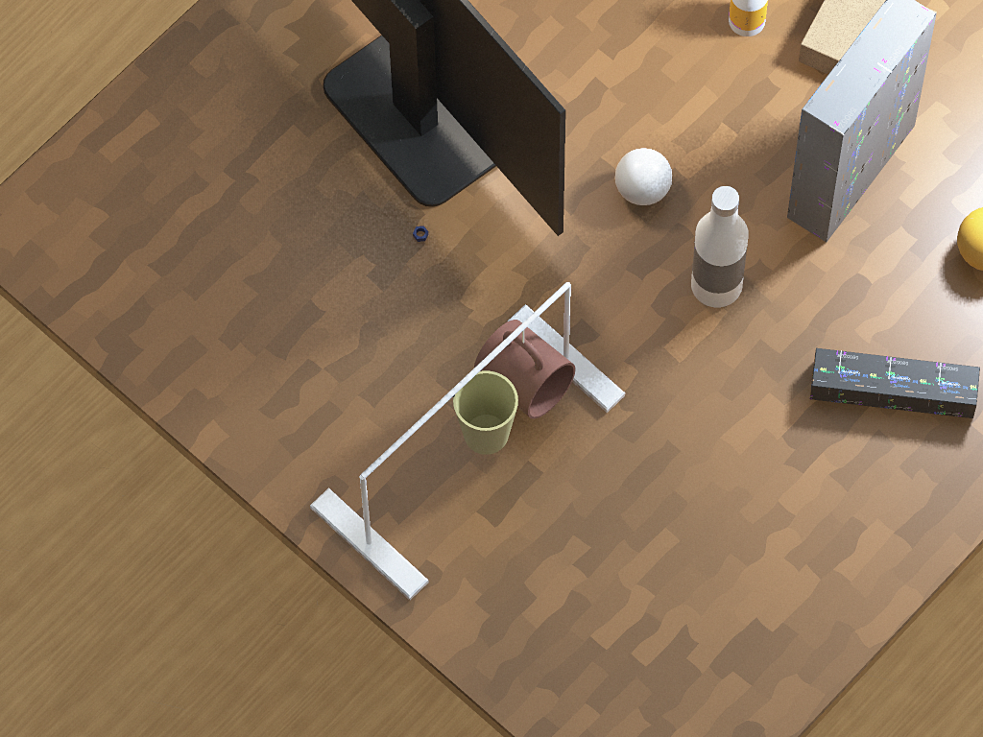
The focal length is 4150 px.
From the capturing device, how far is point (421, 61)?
472.7 centimetres

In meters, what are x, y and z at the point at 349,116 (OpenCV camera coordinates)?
(-0.167, -0.298, 4.905)

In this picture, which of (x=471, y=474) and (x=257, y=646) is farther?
(x=257, y=646)

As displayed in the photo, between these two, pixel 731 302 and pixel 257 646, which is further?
pixel 257 646

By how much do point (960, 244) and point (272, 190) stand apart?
0.81 m

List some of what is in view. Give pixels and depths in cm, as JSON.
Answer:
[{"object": "mug", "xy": [529, 368], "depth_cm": 464.2}]

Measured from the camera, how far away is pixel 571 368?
468.1 cm

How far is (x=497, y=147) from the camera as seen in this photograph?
15.604 feet

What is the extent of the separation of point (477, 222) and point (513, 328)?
232 millimetres

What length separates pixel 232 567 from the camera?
565.7 cm

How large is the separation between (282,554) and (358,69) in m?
0.96

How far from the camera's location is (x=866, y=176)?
482.6 centimetres

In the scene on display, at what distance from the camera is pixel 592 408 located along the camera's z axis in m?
4.77

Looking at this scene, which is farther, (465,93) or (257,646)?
(257,646)

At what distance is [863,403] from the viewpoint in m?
4.76

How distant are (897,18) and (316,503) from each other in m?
0.85

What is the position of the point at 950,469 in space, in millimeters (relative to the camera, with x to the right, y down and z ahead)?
(524, 116, 4732)

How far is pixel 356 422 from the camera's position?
4.76 metres
